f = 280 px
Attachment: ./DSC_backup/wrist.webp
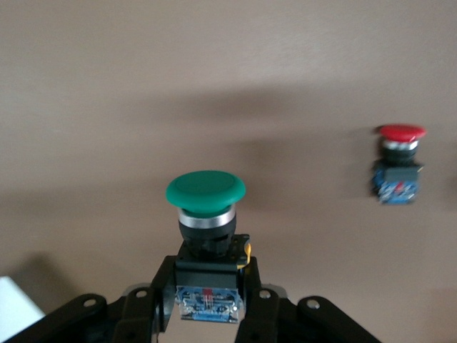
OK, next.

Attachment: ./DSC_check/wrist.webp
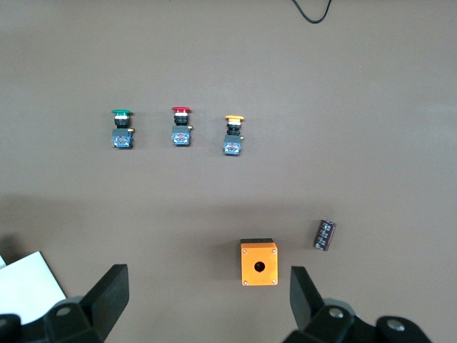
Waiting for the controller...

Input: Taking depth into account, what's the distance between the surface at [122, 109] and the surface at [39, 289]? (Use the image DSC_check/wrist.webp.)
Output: 16.3 inches
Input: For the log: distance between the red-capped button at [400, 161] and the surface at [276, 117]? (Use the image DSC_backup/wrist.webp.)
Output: 5.1 inches
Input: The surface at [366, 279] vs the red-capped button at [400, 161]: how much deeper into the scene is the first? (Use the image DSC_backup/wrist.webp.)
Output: 3.0 inches
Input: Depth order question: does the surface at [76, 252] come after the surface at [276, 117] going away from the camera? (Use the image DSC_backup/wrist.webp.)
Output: yes
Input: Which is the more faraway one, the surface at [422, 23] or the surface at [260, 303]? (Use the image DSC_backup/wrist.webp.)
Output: the surface at [422, 23]
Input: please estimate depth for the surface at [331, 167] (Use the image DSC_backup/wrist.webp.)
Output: 12.0 inches
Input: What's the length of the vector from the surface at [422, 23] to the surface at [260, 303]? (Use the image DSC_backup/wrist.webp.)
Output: 11.4 inches
